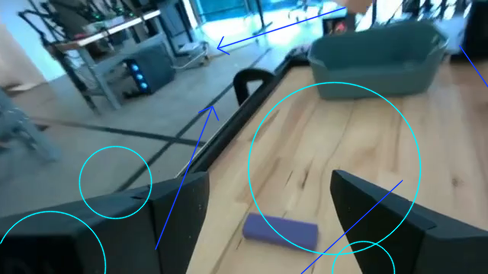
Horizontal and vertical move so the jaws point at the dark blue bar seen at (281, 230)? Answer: 1.0 inches right, 4.6 inches down
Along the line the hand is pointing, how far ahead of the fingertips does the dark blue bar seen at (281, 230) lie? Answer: 4.2 inches
